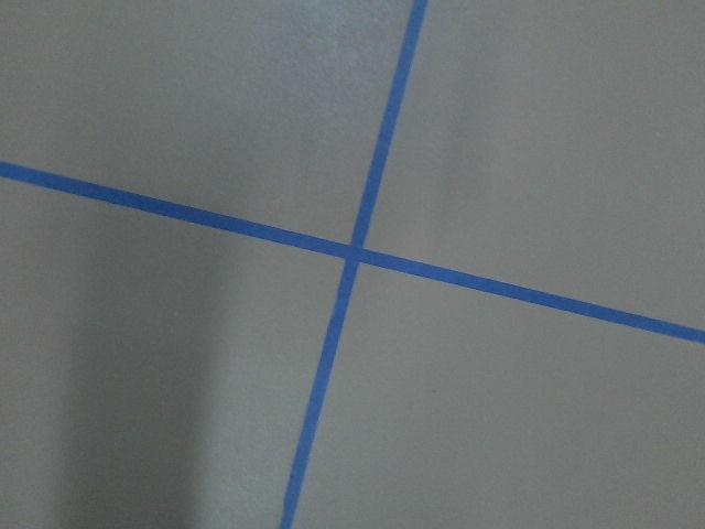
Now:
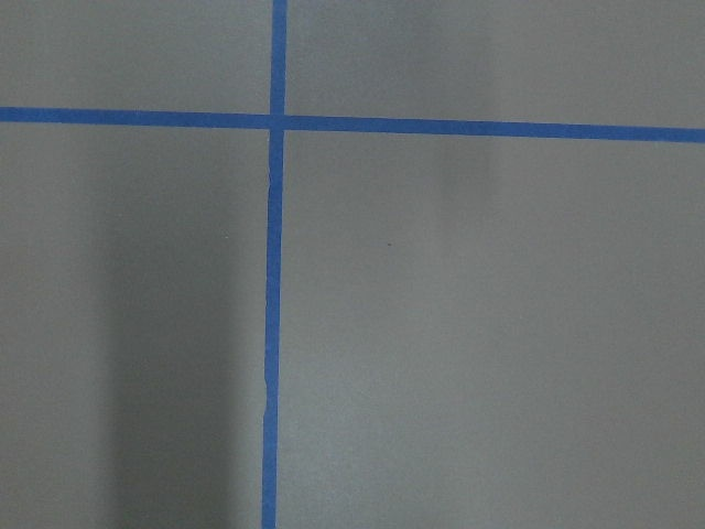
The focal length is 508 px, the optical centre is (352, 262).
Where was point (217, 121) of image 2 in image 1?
[295, 240]
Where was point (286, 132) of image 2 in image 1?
[360, 265]
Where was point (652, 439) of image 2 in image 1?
out of view
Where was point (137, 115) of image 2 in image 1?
[217, 216]
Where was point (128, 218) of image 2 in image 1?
[183, 317]
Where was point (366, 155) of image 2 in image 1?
[431, 302]
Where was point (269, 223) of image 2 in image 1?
[324, 349]
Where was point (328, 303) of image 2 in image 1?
[364, 439]
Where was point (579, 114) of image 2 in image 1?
[631, 302]
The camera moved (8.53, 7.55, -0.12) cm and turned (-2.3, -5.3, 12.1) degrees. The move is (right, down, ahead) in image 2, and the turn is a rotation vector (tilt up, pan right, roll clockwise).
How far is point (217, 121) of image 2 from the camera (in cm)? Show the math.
Match in image 1: (295, 240)
Lens distortion: small
With the camera's turn undone = (295, 240) rotated by (2.3, 5.3, -12.1) degrees = (336, 227)
Parallax in x = 336 - 217 = 119 px
Pixels from centre = 336 - 352 = -16 px
Depth = (focal length * move right - pixels from centre * move ahead) / parallax = (508 * 8.53 - (-16) * (-0.12)) / 119 = (4333.24 - 1.92) / 119 = 4331.32 / 119 = 36.4 cm
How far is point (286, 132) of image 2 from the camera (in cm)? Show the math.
Match in image 1: (360, 265)
Lens distortion: small
With the camera's turn undone = (360, 265) rotated by (2.3, 5.3, -12.1) degrees = (405, 238)
Parallax in x = 405 - 286 = 119 px
Pixels from centre = 405 - 352 = 53 px
Depth = (focal length * move right - pixels from centre * move ahead) / parallax = (508 * 8.53 - 53 * (-0.12)) / 119 = (4333.24 - (-6.36)) / 119 = 4339.6 / 119 = 36.5 cm
